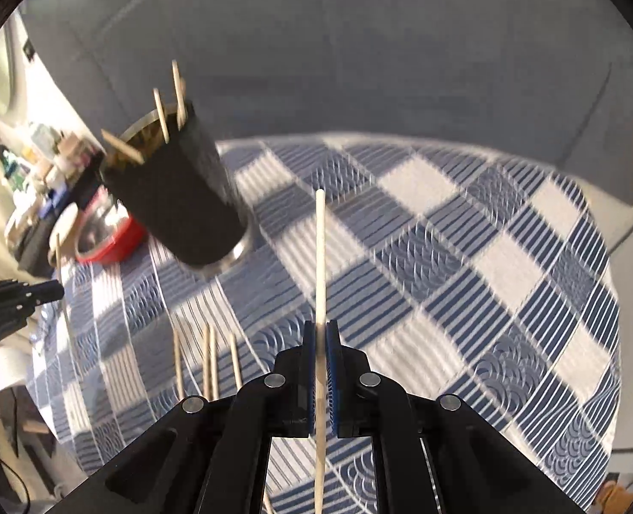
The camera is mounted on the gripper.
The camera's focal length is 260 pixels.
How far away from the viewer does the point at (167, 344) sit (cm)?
25.2 centimetres
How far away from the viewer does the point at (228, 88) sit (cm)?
30.6 centimetres
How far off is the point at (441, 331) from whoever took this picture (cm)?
21.3 centimetres
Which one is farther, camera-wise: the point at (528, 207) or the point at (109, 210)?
the point at (109, 210)
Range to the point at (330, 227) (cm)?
28.9 centimetres
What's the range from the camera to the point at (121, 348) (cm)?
25.8 centimetres
